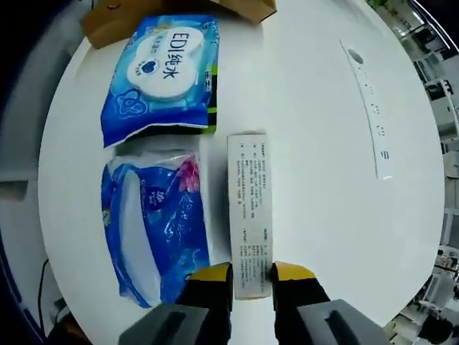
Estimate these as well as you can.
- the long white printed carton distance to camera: 10.3 cm.
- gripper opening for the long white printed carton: 2.6 cm.
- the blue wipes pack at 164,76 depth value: 11.2 cm.
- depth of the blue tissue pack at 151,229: 9.8 cm.
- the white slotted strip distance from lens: 21.4 cm.
